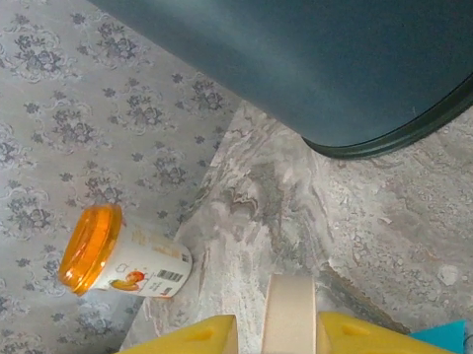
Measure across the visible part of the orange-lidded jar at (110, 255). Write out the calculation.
True span ≈ 12.4 cm
Edge pixels: (70, 238), (182, 287)
Span in the image = √((182 − 70)² + (287 − 238)²) = 122 px
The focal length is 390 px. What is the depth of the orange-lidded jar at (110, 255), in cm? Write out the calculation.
Depth = focal length × true span ÷ span in the image = 390 × 12.4 ÷ 122 = 39.6 cm
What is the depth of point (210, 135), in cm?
53.5
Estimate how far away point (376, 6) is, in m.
0.181
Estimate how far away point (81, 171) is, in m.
0.465
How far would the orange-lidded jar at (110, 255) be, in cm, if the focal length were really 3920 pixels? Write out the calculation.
Depth = focal length × true span ÷ span in the image = 3920 × 12.4 ÷ 122 = 398.4 cm
